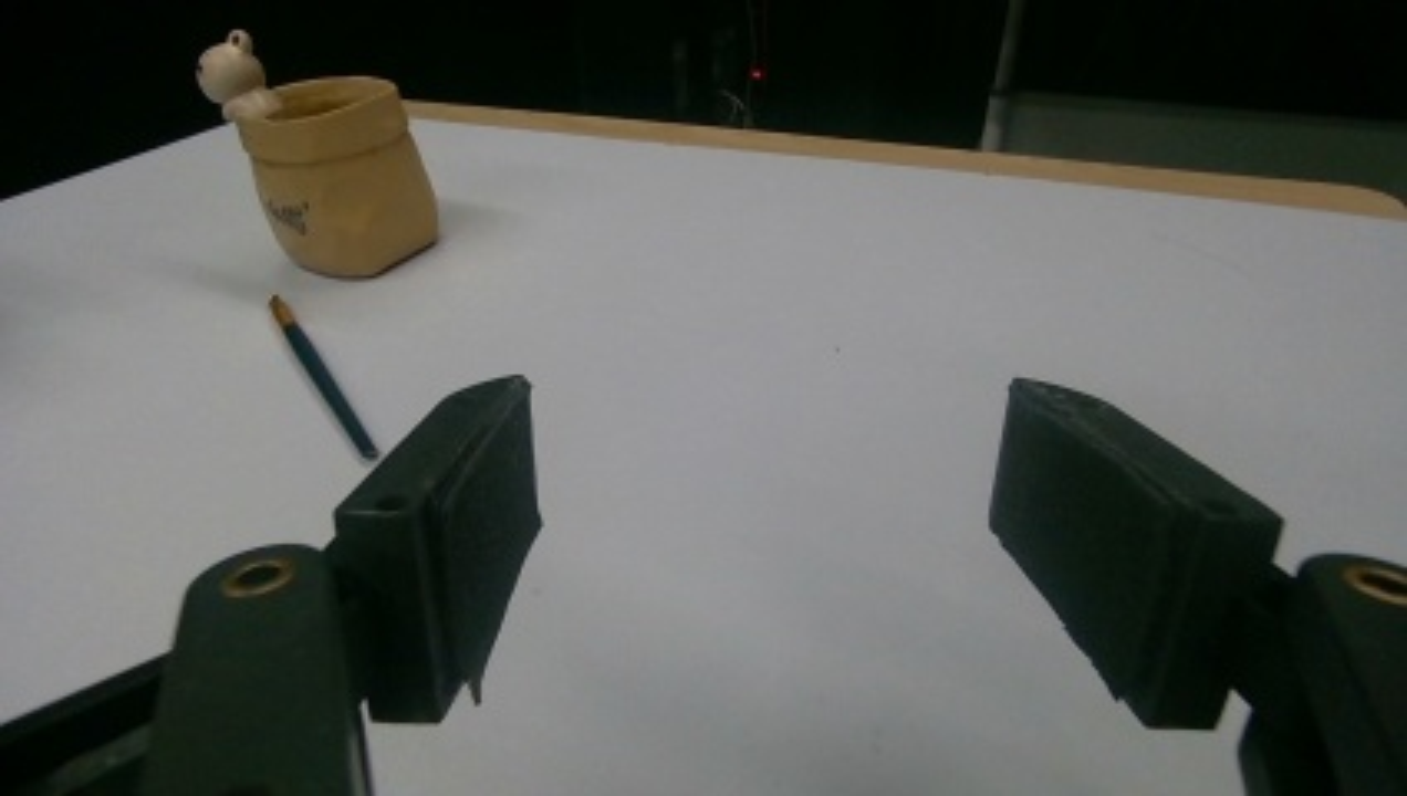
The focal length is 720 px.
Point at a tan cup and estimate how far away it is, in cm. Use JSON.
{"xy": [333, 157], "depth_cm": 31.4}
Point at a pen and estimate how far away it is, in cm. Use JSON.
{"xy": [300, 343], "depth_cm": 29.3}
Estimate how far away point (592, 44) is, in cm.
142.8
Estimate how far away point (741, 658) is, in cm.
16.9
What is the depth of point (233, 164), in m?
0.509
